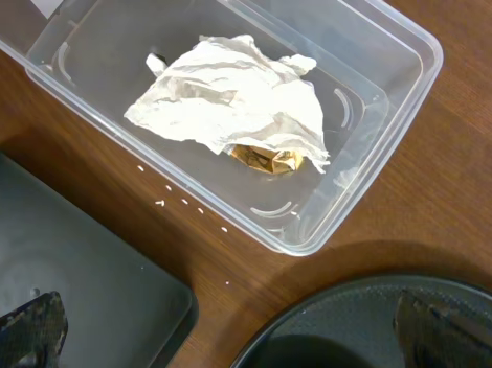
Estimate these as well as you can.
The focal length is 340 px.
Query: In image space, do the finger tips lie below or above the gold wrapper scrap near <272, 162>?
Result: Below.
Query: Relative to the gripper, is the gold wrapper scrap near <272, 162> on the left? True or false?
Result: False.
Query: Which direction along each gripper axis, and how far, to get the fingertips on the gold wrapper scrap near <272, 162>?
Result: Right by 3.4 centimetres, down by 3.9 centimetres, forward by 20.9 centimetres.
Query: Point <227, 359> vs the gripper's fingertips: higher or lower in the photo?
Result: Lower.
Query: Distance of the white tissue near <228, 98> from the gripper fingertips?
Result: Approx. 22.7 centimetres.
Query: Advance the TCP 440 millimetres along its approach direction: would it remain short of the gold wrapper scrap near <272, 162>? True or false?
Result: False.
